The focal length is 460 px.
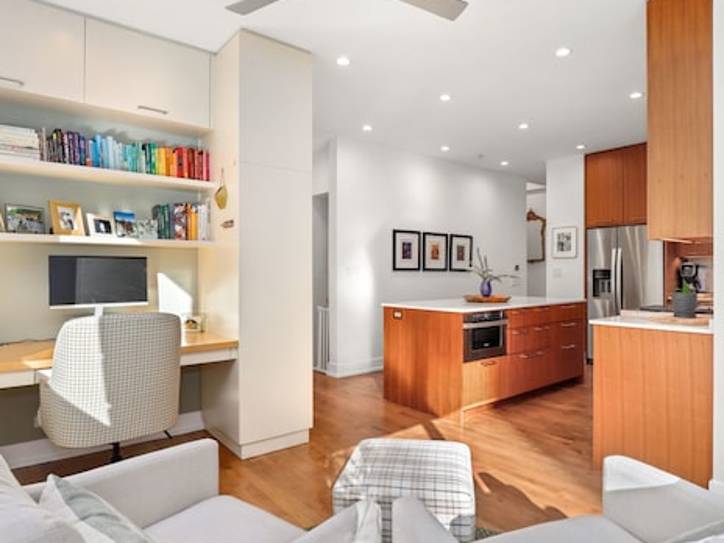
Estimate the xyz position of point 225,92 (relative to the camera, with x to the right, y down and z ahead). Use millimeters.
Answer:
(-887, -1166, 3137)

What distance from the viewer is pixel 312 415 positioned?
11.4 ft

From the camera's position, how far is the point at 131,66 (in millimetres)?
2979

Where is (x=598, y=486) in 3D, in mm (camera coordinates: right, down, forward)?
(1274, 1157, 2396)

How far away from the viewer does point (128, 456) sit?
296 cm

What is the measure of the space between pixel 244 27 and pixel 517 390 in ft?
11.6

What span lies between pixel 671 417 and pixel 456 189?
14.8ft

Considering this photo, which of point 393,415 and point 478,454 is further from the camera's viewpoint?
point 393,415

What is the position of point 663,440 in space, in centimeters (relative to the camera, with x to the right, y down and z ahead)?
(159, 89, 234)

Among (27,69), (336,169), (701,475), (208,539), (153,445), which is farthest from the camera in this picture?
(336,169)

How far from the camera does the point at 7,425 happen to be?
111 inches

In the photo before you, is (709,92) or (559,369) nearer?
(709,92)

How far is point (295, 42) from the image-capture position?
10.3ft

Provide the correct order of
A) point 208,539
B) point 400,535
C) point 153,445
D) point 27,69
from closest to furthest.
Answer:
1. point 400,535
2. point 208,539
3. point 27,69
4. point 153,445

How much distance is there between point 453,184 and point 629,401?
4.31 metres

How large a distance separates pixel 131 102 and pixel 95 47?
1.10 feet

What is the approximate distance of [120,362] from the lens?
7.33 ft

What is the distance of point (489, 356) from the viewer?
3885 millimetres

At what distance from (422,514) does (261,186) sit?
2.40 metres

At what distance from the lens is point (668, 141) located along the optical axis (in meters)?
2.36

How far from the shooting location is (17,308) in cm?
290

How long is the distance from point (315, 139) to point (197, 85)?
87.7 inches

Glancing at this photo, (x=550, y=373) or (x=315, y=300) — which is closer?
(x=550, y=373)
